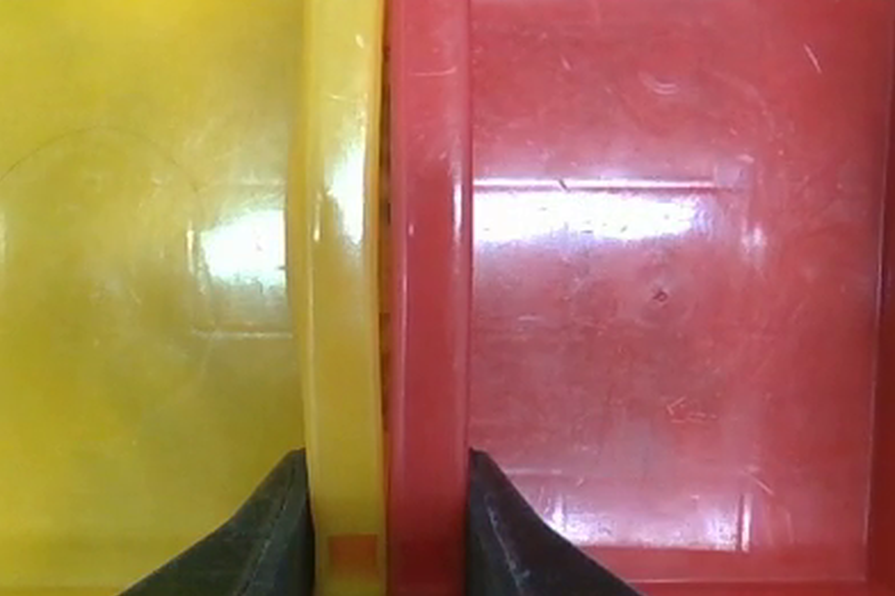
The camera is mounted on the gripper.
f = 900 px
(1) Would moving the gripper 45 mm in its pointing direction leave it still before the yellow bin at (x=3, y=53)?
Solution: yes
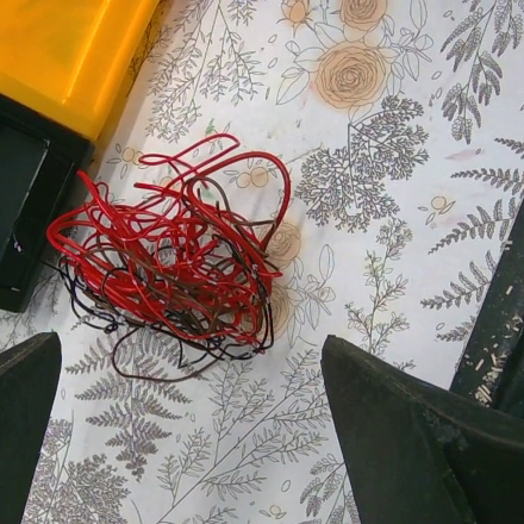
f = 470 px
(2) Would moving the gripper 500 mm in its pointing direction leave it still before the yellow bin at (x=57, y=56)?
Solution: no
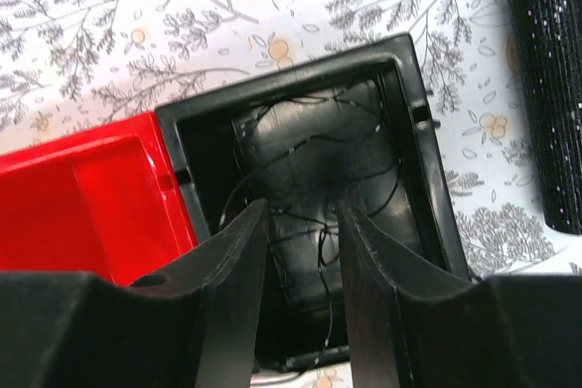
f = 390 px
(3) Would moving the gripper 400 mm in its pointing direction leave it still before the floral-printed table cover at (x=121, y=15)?
Solution: no
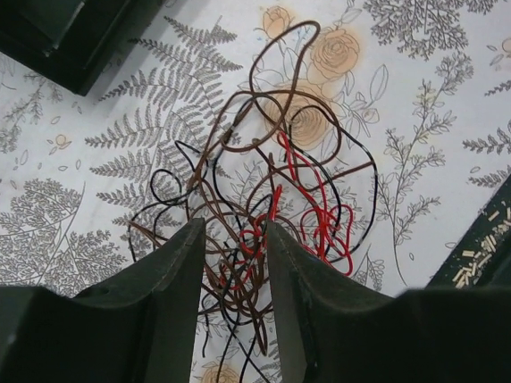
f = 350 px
(4) Would moving the gripper 76 mm in its pointing direction leave it still before the flowered table cloth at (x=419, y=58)?
Solution: yes
